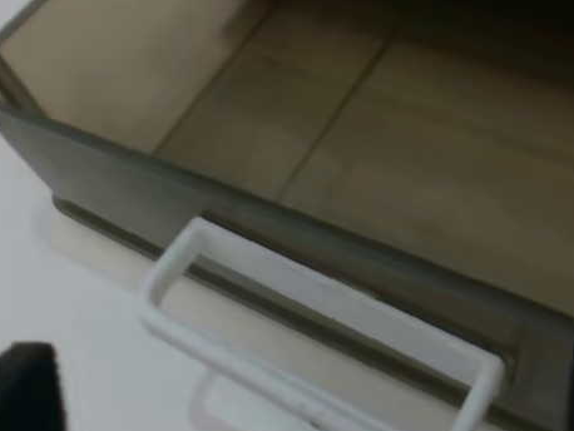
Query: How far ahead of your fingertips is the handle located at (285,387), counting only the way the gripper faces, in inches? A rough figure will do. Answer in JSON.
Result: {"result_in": 3}
